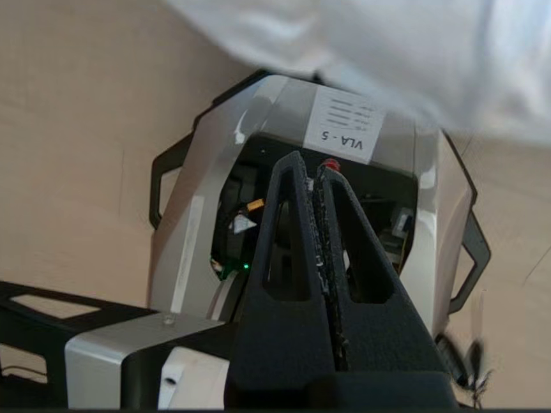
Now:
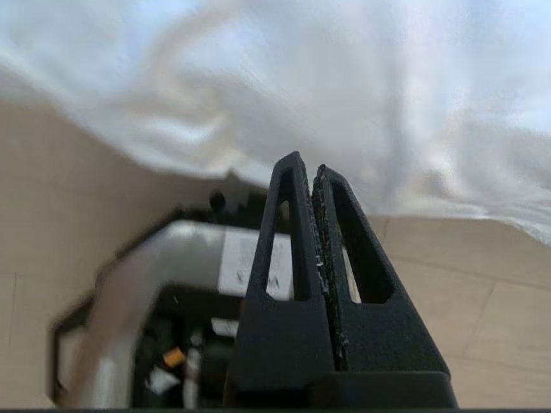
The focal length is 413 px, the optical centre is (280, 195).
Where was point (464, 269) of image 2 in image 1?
[545, 197]
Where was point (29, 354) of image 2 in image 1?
[139, 219]
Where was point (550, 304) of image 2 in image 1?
out of view
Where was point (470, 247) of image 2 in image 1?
out of view
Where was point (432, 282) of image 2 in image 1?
[507, 205]
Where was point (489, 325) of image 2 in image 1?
out of view
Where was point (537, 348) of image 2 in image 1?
out of view
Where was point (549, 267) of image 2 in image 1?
out of view
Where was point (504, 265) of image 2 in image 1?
out of view
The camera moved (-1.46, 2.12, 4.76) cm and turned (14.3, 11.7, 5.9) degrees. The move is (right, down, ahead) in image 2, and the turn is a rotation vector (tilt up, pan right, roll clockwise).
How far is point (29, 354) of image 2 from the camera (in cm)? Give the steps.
In image 1: (139, 219)
Lens distortion: small
Corrected for the turn = (139, 219) rotated by (-14.3, -11.7, -5.9) degrees = (34, 357)
Shift in x = 34 - 29 = 5 px, too small to triangulate
Estimated depth ≈ 92.8 cm
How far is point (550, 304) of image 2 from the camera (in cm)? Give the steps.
In image 1: out of view, so can't triangulate
Estimated depth ≈ 87.0 cm
